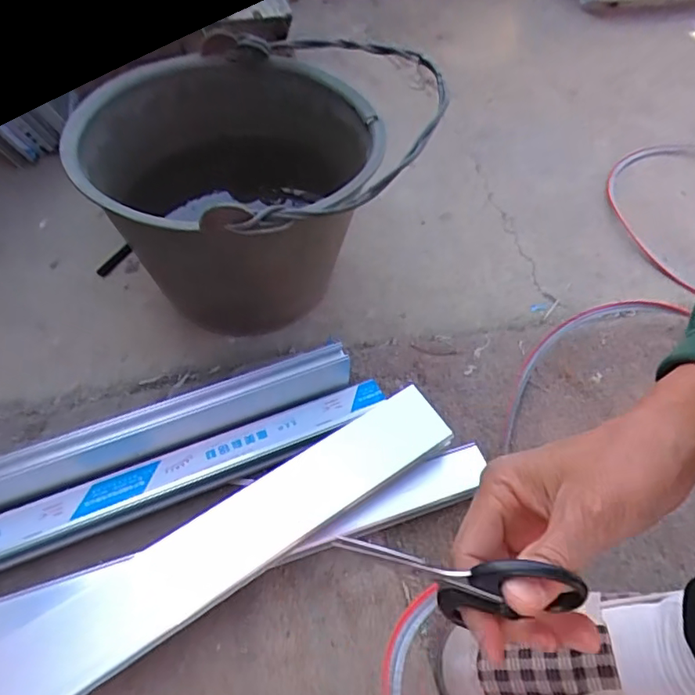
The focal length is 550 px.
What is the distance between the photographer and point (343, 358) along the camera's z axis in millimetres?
557

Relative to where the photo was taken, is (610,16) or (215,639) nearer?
(215,639)

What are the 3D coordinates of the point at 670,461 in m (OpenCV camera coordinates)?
(0.153, 0.054, 0.262)

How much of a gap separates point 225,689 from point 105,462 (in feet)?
0.723

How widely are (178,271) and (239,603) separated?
1.099 ft

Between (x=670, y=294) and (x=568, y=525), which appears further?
(x=670, y=294)

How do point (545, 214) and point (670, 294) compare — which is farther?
point (545, 214)

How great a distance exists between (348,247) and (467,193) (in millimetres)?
209

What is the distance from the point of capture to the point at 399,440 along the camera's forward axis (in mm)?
820

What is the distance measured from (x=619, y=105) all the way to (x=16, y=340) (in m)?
0.988

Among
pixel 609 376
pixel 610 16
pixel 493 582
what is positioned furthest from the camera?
pixel 610 16

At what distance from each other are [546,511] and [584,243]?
2.031ft

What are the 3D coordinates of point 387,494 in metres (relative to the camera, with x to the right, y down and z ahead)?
(0.037, 0.134, 0.505)

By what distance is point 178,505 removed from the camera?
514 millimetres

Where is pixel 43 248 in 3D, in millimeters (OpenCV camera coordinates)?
(-407, -133, 743)

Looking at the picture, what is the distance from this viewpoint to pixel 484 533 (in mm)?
279

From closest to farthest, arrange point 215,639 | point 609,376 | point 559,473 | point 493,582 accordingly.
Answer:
point 493,582 → point 559,473 → point 215,639 → point 609,376

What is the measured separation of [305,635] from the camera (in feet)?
1.485

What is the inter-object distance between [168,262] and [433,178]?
439 millimetres

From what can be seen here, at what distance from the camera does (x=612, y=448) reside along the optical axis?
0.272m

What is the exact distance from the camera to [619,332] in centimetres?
68.2

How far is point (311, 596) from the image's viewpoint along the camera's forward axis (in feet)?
1.548

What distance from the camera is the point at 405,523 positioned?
52.1 centimetres
